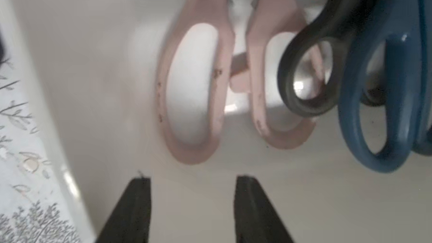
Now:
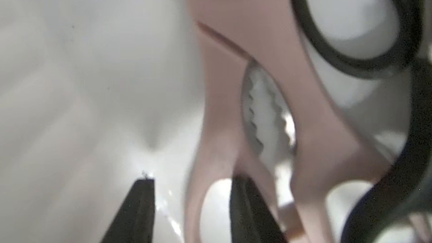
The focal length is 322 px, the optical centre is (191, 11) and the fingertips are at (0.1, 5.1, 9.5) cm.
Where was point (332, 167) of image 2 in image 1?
[277, 20]
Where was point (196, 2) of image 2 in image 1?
out of view
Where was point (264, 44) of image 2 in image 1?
out of view
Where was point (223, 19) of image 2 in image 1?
out of view
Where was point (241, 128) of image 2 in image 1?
out of view
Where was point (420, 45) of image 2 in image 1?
out of view
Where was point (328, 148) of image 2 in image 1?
[277, 6]
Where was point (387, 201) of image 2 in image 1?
[311, 31]
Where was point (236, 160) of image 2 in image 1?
[213, 12]
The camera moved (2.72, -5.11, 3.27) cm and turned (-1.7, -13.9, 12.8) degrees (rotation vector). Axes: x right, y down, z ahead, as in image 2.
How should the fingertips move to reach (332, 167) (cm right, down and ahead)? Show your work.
Match in image 1: (277, 20)
Lens distortion: small
Without the rotation = (277, 20) rotated by (1.7, 13.9, -12.8) degrees = (367, -20)
Shift in y = -20 - 167 = -187 px
Pixels from centre = -20 - 11 = -31 px
Depth = (focal length * move down - pixels from centre * move ahead) / shift = (322 * (-5.11) - (-31) * 3.27) / (-187) = (-1645.42 - (-101.37)) / (-187) = -1544.05 / (-187) = 8.3 cm
Right of the camera ~ 3.6 cm
Down from the camera ~ 3.8 cm
From the fingertips = (right, down, depth) - fingertips = (3.6, 3.8, 8.3) - (0.1, 5.1, 9.5) = (3.5, -1.3, -1.2) cm
Would the fingertips close on that exact spot? maybe
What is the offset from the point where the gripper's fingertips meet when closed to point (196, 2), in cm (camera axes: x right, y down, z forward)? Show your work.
Match in image 1: out of view, so can't triangulate
Depth by eye ~ 8.5 cm
Right of the camera = (x - centre x) * depth / focal length = (196 - 191) * 8.5 / 322 = 0.1 cm
Down from the camera = (y - centre y) * depth / focal length = (2 - 11) * 8.5 / 322 = -0.2 cm
From the fingertips = (right, down, depth) - fingertips = (0.1, -0.2, 8.5) - (0.1, 5.1, 9.5) = (0.0, -5.3, -1.0) cm
Would the fingertips close on that exact spot? no
